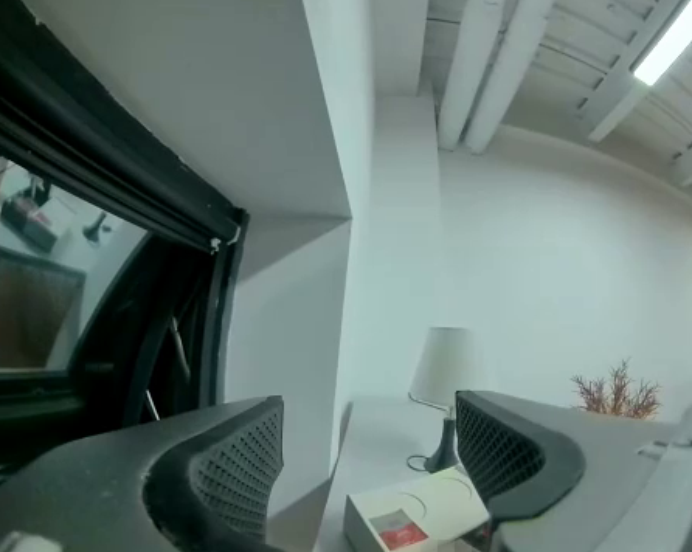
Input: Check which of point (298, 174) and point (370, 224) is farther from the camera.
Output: point (370, 224)
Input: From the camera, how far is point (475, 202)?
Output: ~51.9 inches
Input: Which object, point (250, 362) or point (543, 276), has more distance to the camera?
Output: point (543, 276)
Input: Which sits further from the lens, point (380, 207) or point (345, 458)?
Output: point (380, 207)
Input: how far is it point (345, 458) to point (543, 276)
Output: ~57.0 inches
